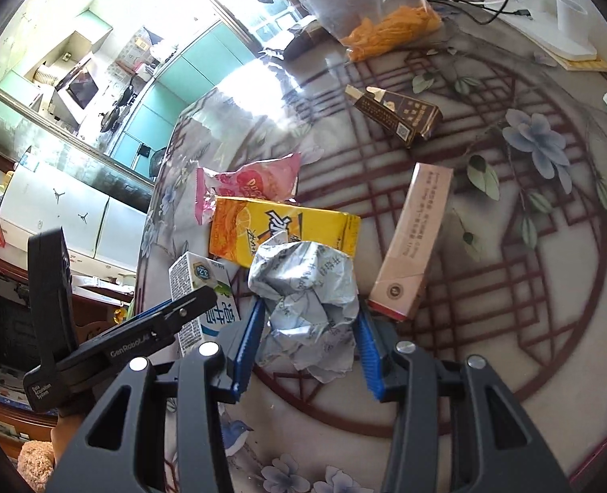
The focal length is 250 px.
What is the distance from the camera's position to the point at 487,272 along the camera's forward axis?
0.446ft

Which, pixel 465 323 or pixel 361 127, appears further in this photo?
pixel 361 127

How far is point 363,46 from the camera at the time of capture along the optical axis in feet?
0.786

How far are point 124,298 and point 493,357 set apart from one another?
2.938 ft

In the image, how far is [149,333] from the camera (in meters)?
0.115

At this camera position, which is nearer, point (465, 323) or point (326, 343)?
point (326, 343)

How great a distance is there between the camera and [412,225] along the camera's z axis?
12.2cm

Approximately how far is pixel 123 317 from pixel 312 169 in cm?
214.4

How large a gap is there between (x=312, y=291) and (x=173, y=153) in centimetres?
52.0

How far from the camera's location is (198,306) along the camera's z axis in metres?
0.170

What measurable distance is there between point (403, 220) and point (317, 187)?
4.79 inches

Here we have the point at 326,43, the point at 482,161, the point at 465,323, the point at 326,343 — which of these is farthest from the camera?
the point at 326,43

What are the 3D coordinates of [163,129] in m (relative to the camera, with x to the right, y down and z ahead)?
(-1.400, -1.145, 1.951)

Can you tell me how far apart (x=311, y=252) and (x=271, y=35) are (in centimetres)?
108.0

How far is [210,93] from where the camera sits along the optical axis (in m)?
0.485

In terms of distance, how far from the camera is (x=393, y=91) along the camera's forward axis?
8.69 inches

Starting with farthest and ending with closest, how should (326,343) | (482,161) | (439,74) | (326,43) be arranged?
(326,43)
(439,74)
(482,161)
(326,343)

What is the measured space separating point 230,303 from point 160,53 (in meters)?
3.060

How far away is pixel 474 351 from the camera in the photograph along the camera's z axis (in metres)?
0.125

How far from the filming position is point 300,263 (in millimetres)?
106

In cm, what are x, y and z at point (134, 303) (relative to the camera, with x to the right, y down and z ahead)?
(-31.3, 10.7, 36.9)

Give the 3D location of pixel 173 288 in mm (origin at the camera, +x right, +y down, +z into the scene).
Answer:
(-127, 42, 215)

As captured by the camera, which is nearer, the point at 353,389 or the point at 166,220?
the point at 353,389
